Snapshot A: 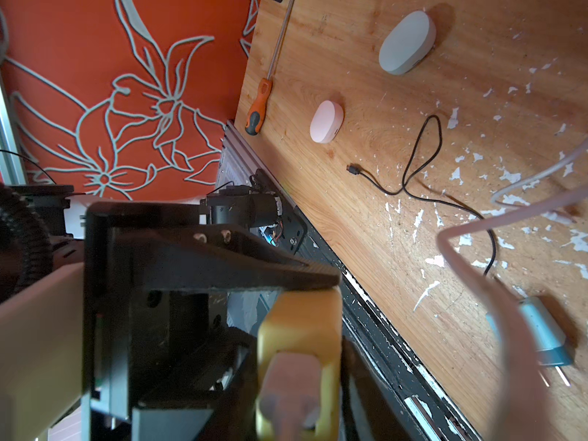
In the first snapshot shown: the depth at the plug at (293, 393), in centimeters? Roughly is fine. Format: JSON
{"value_cm": 7}
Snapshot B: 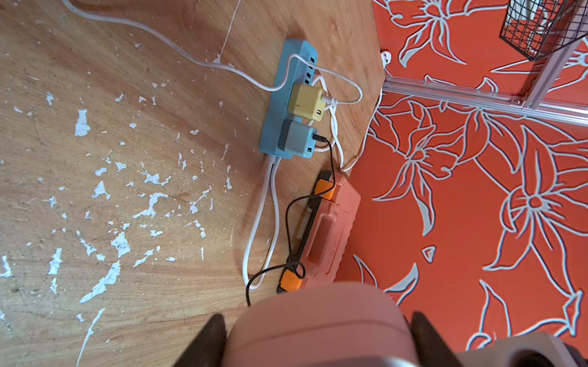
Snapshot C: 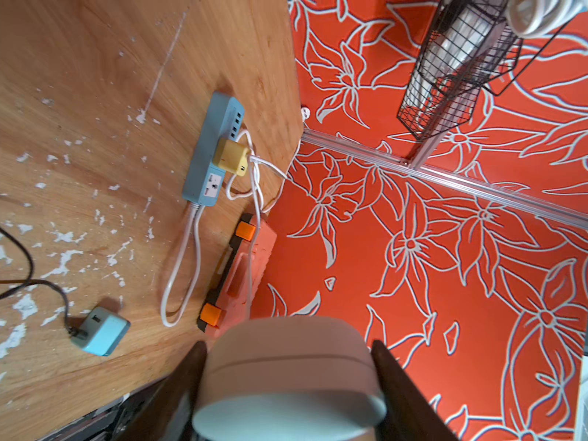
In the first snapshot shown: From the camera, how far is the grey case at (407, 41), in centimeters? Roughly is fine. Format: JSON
{"value_cm": 26}
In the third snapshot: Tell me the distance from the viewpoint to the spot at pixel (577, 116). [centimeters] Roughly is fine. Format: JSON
{"value_cm": 52}
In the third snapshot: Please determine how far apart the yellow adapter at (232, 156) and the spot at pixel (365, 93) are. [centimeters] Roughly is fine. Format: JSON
{"value_cm": 48}
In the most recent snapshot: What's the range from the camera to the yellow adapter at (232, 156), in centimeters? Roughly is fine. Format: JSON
{"value_cm": 35}
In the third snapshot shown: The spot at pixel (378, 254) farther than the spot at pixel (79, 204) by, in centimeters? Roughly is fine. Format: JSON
{"value_cm": 58}
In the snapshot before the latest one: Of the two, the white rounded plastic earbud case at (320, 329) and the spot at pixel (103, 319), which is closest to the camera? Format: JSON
{"value": "white rounded plastic earbud case at (320, 329)"}
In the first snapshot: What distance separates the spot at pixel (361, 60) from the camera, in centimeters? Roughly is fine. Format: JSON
{"value_cm": 33}
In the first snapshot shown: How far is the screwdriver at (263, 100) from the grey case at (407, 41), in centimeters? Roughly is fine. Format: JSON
{"value_cm": 32}
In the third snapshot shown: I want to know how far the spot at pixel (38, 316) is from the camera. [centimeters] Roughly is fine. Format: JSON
{"value_cm": 23}
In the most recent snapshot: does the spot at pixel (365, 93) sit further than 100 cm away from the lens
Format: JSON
{"value": false}
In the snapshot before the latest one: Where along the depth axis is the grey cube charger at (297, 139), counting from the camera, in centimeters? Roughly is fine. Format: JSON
{"value_cm": 38}
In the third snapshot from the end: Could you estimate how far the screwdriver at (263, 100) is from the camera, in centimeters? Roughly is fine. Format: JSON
{"value_cm": 51}
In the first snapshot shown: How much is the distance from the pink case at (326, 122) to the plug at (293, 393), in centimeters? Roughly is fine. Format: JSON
{"value_cm": 35}
